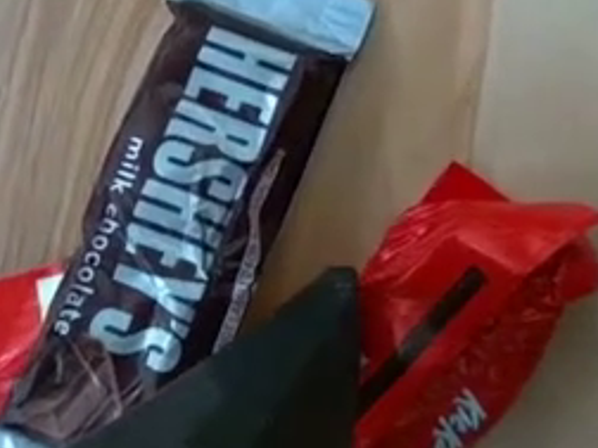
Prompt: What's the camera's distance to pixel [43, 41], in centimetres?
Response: About 13.4 centimetres.

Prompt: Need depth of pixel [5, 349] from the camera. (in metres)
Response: About 0.130 metres.

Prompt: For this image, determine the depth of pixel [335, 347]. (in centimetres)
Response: About 8.8 centimetres.

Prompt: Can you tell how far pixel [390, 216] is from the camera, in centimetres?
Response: About 12.2 centimetres.

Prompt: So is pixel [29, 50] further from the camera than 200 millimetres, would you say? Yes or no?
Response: No.

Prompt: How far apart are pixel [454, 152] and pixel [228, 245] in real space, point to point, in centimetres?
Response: About 3.7 centimetres.

